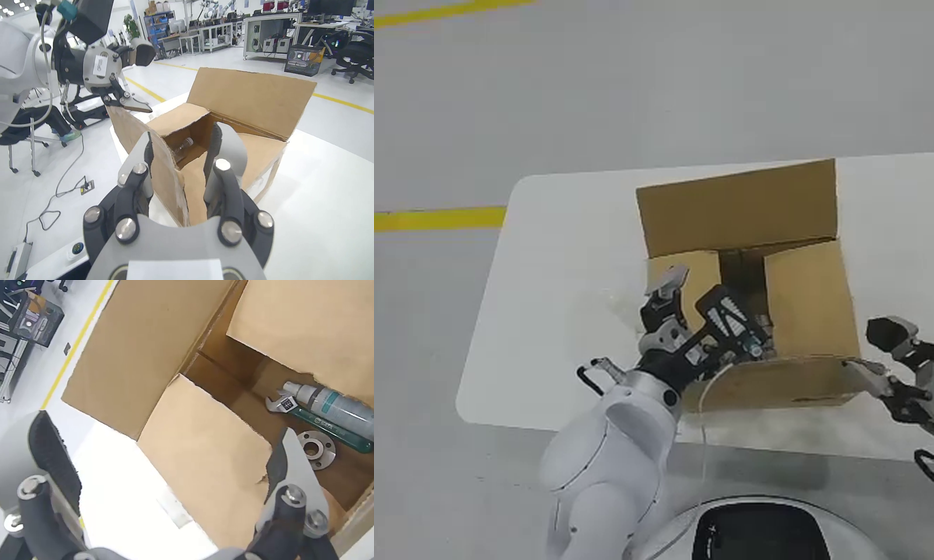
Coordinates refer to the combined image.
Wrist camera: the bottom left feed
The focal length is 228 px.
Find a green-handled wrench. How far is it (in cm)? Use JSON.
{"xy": [346, 438], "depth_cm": 28.7}
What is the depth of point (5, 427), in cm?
321.4
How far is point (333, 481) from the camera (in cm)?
29.7
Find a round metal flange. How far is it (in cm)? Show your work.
Pixel: (316, 448)
Opposite edges: (311, 430), (328, 466)
Apparent size = sqrt((328 - 311)^2 + (466 - 430)^2) = 40 px
Real size: about 5.3 cm
Distance from the camera = focal length * real size / apparent size = 228 * 5.3 / 40 = 30.2 cm
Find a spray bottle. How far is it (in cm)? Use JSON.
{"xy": [339, 410], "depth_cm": 28.5}
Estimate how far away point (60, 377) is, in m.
2.318
